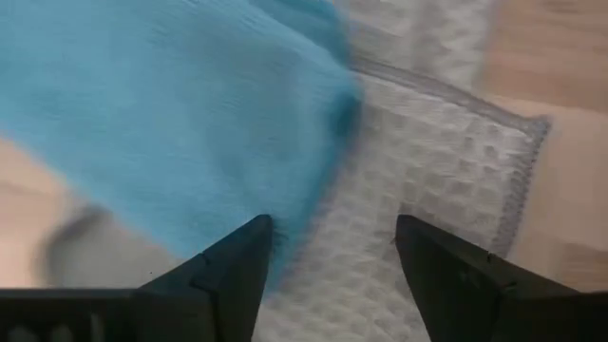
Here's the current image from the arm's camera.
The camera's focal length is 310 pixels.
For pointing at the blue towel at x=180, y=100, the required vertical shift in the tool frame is up.
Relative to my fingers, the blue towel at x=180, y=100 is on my left.
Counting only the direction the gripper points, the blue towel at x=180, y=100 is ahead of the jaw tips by 3.7 cm.
